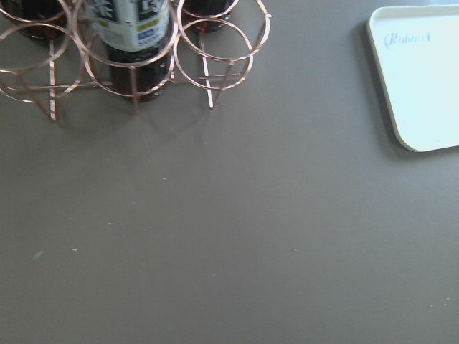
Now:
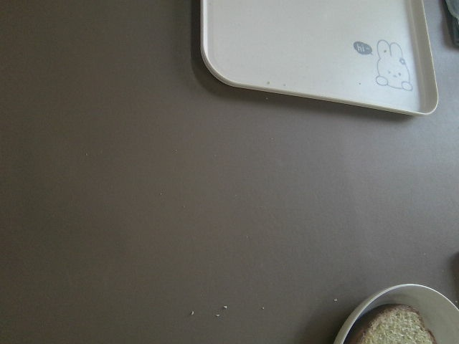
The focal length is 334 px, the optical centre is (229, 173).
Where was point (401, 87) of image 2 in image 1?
out of view
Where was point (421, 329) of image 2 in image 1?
out of view
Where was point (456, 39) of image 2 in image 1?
out of view
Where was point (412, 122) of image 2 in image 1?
out of view
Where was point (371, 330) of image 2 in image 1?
out of view
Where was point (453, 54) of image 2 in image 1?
out of view
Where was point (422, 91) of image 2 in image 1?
out of view
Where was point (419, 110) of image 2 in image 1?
out of view
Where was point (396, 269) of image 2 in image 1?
out of view
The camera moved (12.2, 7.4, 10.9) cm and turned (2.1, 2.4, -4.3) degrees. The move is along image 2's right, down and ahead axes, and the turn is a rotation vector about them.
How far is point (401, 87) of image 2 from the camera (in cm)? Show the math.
Same point in image 1: out of view, so can't triangulate
Depth by eye ≈ 41.1 cm
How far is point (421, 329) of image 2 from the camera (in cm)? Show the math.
Same point in image 1: out of view, so can't triangulate
Depth by eye ≈ 31.8 cm
